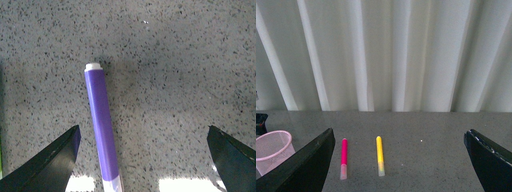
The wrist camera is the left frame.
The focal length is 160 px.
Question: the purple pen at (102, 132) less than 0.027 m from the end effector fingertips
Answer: no

